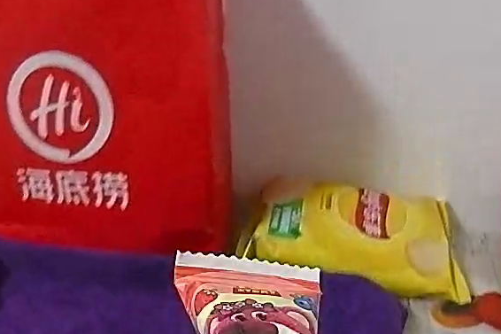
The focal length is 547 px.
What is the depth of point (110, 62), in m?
0.334
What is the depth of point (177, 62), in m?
0.329
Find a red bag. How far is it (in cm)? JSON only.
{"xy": [85, 95], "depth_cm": 35.1}
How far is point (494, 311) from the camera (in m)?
0.424
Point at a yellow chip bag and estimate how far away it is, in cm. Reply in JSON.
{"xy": [357, 238], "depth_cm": 43.2}
